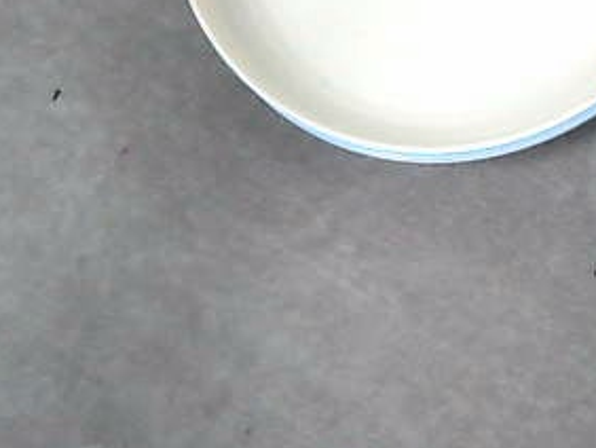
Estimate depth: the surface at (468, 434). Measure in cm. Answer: 32.2 centimetres
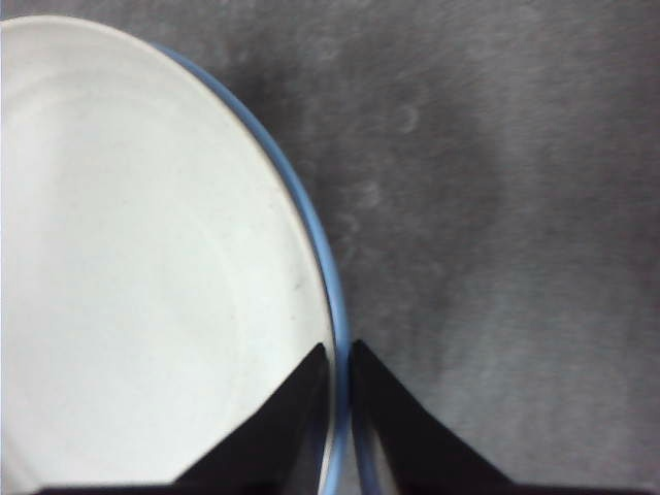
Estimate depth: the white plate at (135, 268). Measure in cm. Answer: 15.3 centimetres
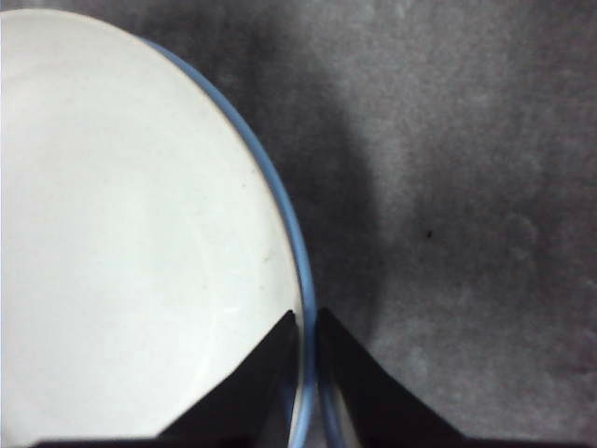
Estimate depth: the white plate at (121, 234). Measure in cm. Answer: 16.3 centimetres
